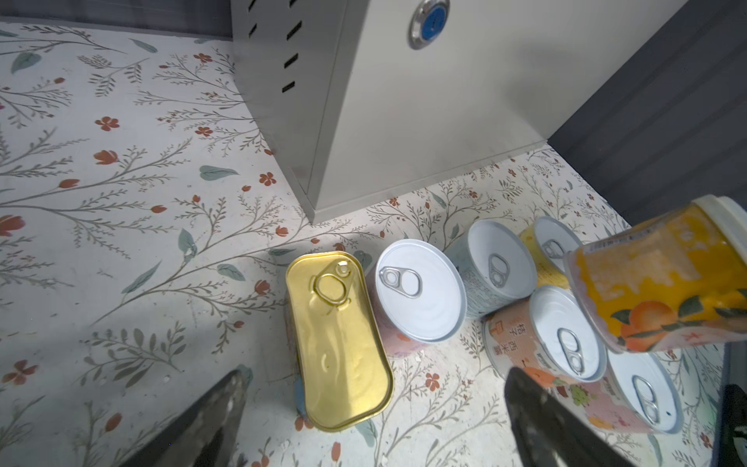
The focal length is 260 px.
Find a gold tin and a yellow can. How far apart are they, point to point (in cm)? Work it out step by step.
Gold tin: pixel (346, 372), depth ≈ 15.9 cm
Yellow can: pixel (548, 239), depth ≈ 28.4 cm
Gap in the image plane ≈ 21.8 cm
Depth gap = 28.4 - 15.9 = 12.5 cm
Total distance = √(gap in the image plane² + depth gap²) = √(21.8² + 12.5²) = 25.1 cm
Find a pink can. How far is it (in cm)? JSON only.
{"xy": [413, 281], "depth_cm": 19.4}
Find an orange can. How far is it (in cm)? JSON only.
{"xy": [657, 281], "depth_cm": 13.2}
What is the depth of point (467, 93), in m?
0.234
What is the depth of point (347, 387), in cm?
15.4
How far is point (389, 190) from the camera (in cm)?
29.7
